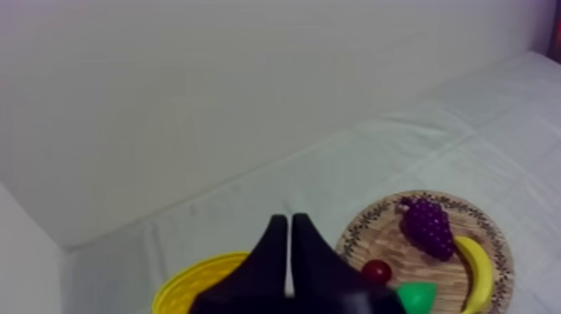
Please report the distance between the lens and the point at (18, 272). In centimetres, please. 43.1
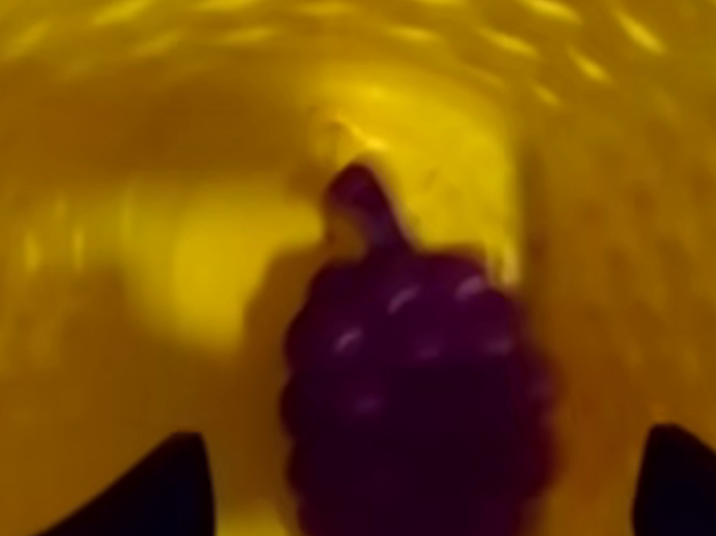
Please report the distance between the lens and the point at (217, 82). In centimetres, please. 22.4
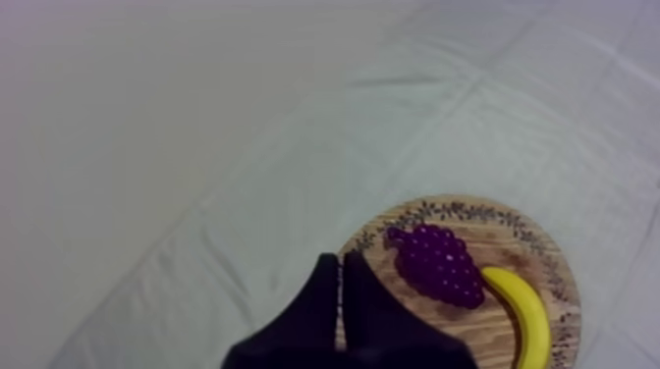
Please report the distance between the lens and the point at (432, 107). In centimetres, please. 57.4
